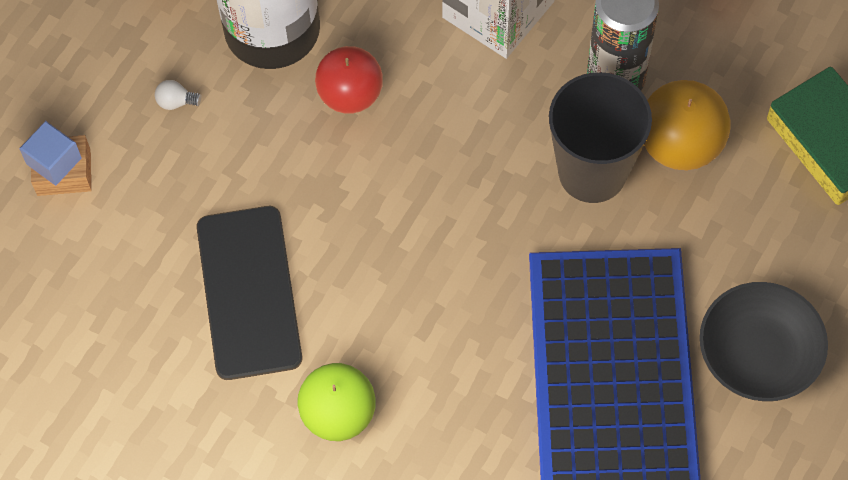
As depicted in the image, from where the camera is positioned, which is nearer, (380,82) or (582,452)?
(582,452)

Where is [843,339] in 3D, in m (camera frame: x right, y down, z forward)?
(0.355, 0.084, 1.696)

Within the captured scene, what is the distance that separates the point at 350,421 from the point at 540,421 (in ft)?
0.522

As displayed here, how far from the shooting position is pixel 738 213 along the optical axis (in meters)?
1.744

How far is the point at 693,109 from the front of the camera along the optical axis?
1.705 m

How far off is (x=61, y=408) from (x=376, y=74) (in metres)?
0.395

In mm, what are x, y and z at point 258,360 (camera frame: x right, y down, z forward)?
(-139, 101, 1688)

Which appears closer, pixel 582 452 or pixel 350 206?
pixel 582 452

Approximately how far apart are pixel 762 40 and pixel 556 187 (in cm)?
23.9

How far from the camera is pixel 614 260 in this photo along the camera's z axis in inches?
67.32

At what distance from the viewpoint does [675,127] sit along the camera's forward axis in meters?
1.704

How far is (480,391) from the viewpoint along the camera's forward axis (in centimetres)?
168.2

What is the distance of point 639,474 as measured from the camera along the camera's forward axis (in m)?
1.633

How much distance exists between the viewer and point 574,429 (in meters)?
1.650

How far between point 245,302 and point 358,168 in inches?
6.33

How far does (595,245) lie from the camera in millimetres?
1734

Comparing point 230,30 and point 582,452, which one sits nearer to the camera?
point 582,452
